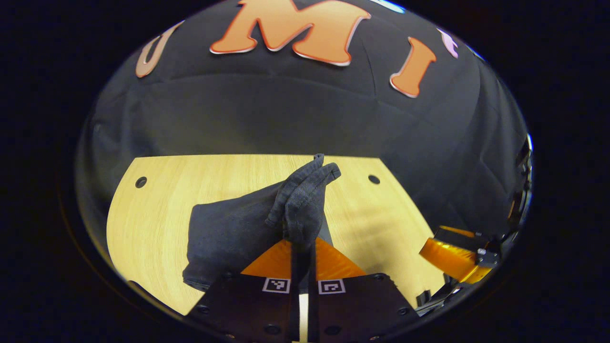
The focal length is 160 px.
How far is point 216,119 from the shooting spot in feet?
1.314

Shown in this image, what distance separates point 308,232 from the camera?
0.135 m

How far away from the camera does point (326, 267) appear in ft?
0.279

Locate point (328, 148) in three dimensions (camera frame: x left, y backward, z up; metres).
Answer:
(-0.098, -0.597, 0.124)

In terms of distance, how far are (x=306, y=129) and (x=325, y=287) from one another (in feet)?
1.702

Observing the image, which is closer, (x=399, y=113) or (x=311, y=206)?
(x=311, y=206)

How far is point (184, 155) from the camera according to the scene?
475 mm

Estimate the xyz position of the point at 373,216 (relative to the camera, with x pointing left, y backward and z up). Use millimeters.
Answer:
(-227, -447, -152)

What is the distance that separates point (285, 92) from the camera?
1.277 feet

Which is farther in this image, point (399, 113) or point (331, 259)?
point (399, 113)

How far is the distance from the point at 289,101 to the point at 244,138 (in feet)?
0.703

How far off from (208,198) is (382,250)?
0.535 metres

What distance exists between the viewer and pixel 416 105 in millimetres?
402

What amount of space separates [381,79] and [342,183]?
1.435 feet

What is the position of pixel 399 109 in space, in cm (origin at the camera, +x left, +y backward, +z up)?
(-34.9, -42.8, 27.6)

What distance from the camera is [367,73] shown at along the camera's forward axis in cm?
33.4

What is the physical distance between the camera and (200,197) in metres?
0.371

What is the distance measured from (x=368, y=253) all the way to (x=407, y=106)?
57.6 cm

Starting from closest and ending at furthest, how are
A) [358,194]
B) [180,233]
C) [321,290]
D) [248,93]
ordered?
[321,290], [180,233], [248,93], [358,194]

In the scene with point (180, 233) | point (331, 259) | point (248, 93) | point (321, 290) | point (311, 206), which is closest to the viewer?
point (321, 290)

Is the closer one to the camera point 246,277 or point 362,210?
point 246,277

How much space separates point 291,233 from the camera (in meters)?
0.132

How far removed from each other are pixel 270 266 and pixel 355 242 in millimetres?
351
